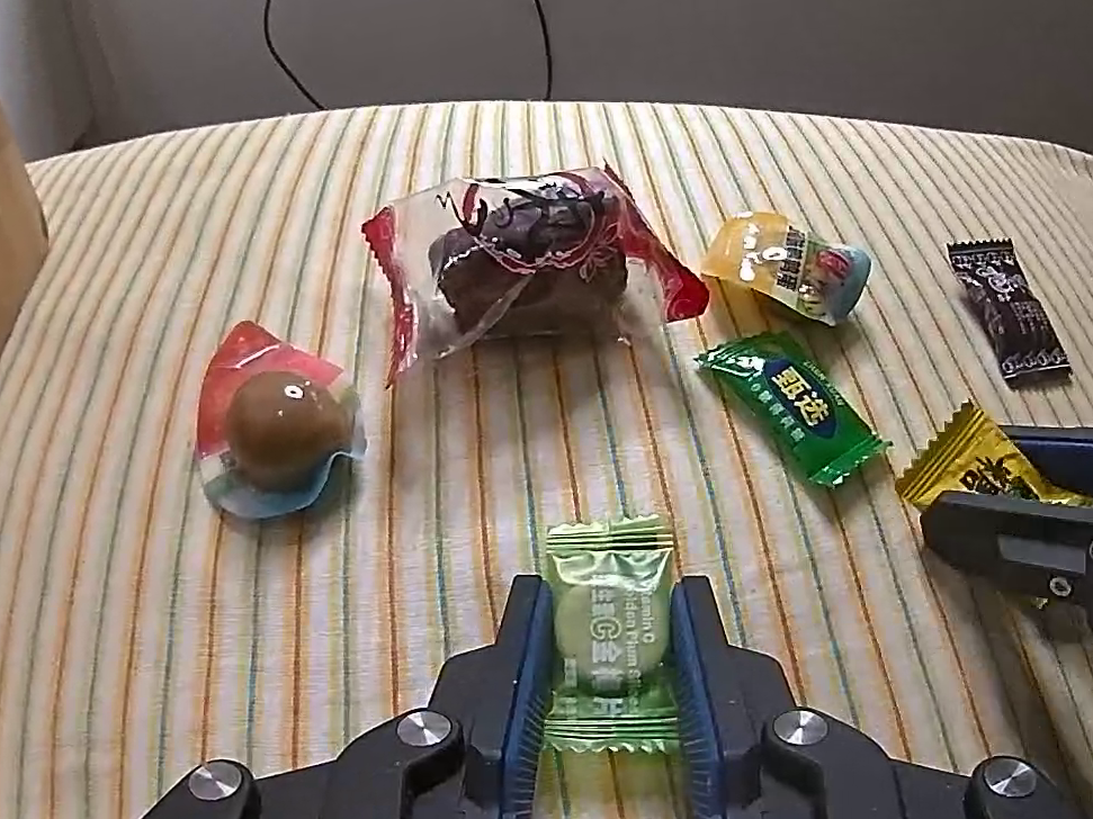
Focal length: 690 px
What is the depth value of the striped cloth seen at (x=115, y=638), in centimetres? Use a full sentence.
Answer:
Seen from the camera, the striped cloth seen at (x=115, y=638) lies at a depth of 10.8 centimetres.
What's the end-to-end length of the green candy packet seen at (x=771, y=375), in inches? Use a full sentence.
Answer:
The actual length of the green candy packet seen at (x=771, y=375) is close to 1.7 inches.
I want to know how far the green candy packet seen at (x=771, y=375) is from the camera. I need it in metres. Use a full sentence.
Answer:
The camera sees the green candy packet seen at (x=771, y=375) at a depth of 0.162 metres.
